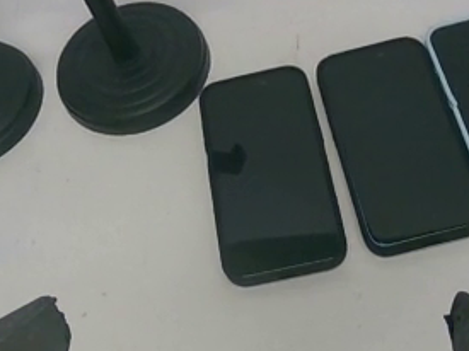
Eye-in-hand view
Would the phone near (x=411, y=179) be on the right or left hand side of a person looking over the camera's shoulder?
Right
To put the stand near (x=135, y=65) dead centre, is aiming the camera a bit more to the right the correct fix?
No
